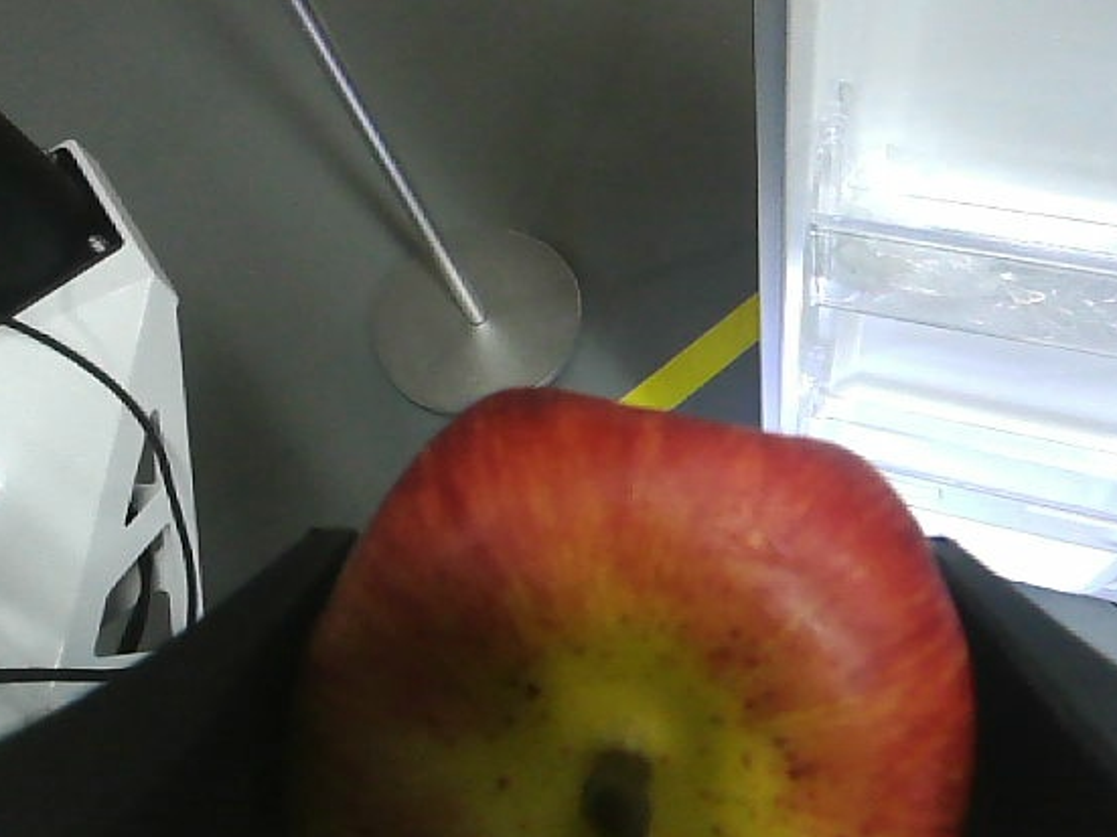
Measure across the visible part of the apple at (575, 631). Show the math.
Actual span: about 6.0 cm
Endpoints: (317, 631), (961, 631)
Span in pixels = 961 - 317 = 644 px
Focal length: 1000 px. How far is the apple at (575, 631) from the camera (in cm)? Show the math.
Distance from the camera = focal length * actual span / span in pixels = 1000 * 6.0 / 644 = 9.3 cm
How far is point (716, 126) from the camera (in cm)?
145.1
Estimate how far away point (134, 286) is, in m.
0.624
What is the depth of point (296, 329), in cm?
135.8
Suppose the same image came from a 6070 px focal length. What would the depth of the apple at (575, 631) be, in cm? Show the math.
Distance from the camera = focal length * actual span / span in pixels = 6070 * 6.0 / 644 = 56.6 cm
